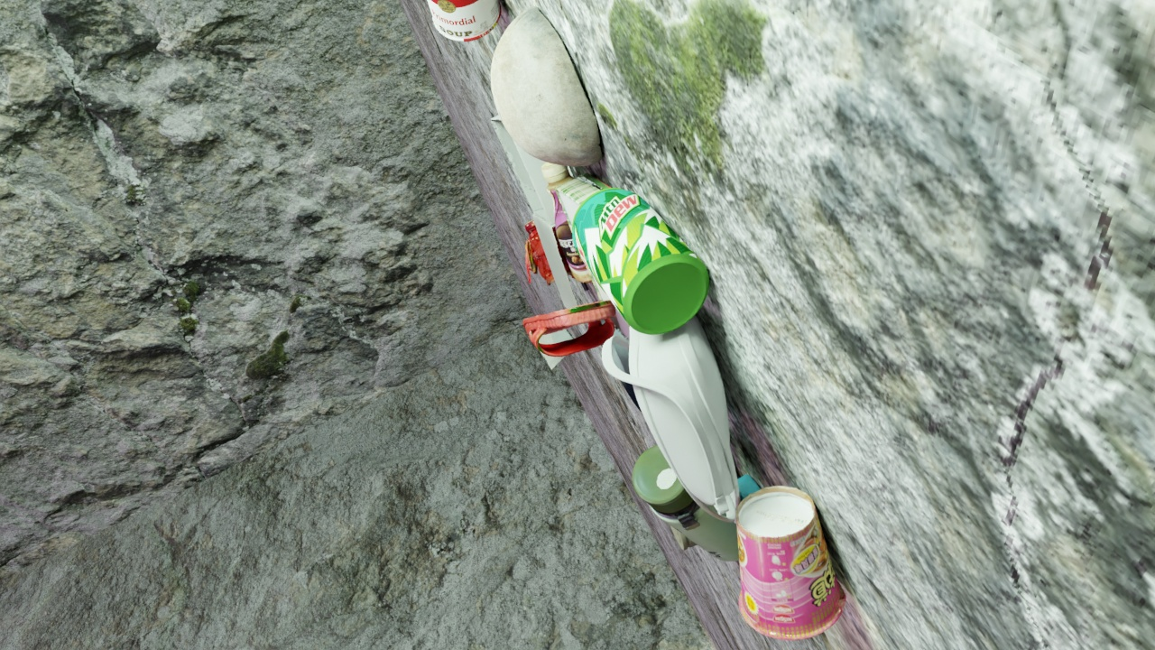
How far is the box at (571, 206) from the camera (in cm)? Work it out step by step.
Edge pixels: (569, 177), (627, 332)
Actual size parallel to the image plane ≈ 20.0 cm
Size in pixels = sqrt((627 - 569)^2 + (332 - 177)^2) = 165 px
Focal length ≈ 830 px
Distance = focal length * actual size / size in pixels = 830 * 20.0 / 165 = 100.6 cm
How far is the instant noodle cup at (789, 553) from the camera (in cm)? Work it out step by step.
Edge pixels: (787, 486), (787, 639)
Actual size parallel to the image plane ≈ 14.0 cm
Size in pixels = 639 - 486 = 153 px
Distance = focal length * actual size / size in pixels = 830 * 14.0 / 153 = 75.9 cm
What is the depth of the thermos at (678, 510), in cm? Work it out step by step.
Edge pixels: (636, 460), (737, 560)
Actual size parallel to the image plane ≈ 16.0 cm
Size in pixels = sqrt((737 - 636)^2 + (560 - 460)^2) = 142 px
Distance = focal length * actual size / size in pixels = 830 * 16.0 / 142 = 93.5 cm
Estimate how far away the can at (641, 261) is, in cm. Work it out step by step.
Edge pixels: (582, 203), (691, 319)
Actual size parallel to the image plane ≈ 14.6 cm
Size in pixels = sqrt((691 - 582)^2 + (319 - 203)^2) = 159 px
Distance = focal length * actual size / size in pixels = 830 * 14.6 / 159 = 76.2 cm
